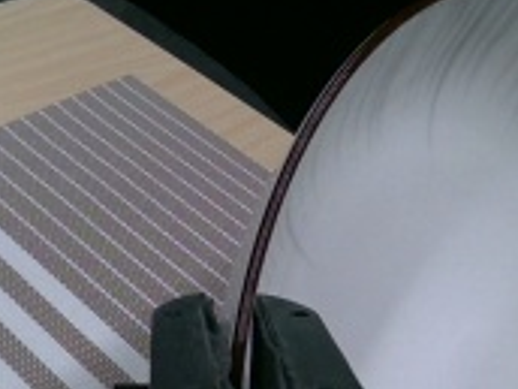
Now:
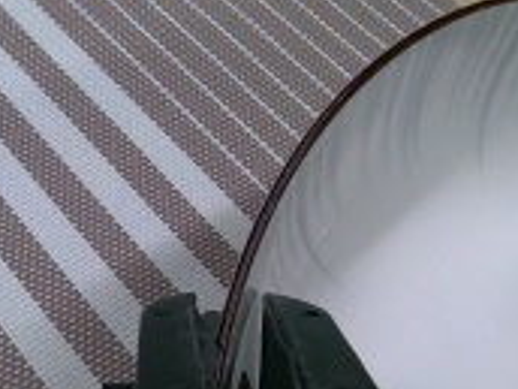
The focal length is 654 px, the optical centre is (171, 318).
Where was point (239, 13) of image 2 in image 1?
[95, 179]
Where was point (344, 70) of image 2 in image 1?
[171, 216]
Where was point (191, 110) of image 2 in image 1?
[62, 250]
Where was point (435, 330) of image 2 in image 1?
out of view
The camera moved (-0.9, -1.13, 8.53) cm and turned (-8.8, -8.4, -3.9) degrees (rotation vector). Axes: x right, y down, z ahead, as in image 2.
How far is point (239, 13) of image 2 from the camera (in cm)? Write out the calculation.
Same point in image 1: (95, 179)
Lens distortion: small
Without the rotation = (95, 179) rotated by (8.8, 8.4, 3.9) degrees = (204, 69)
Disparity in y = 69 - 13 = 56 px
Pixels from centre = 69 - 318 = -249 px
Depth = (focal length × move down - pixels from centre × move ahead) / disparity = (654 × (-1.13) - (-249) × 8.53) / 56 = (-739.02 - (-2123.97)) / 56 = 1384.95 / 56 = 24.7 cm
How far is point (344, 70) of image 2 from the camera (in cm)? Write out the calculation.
Same point in image 1: (171, 216)
Lens distortion: small
Without the rotation = (171, 216) rotated by (8.8, 8.4, 3.9) degrees = (280, 111)
Disparity in x = 280 - 344 = -64 px
Pixels from centre = 280 - 171 = 109 px
Depth = (focal length × move right - pixels from centre × move ahead) / disparity = (654 × (-0.9) - 109 × 8.53) / (-64) = (-588.6 - 929.77) / (-64) = -1518.37 / (-64) = 23.7 cm
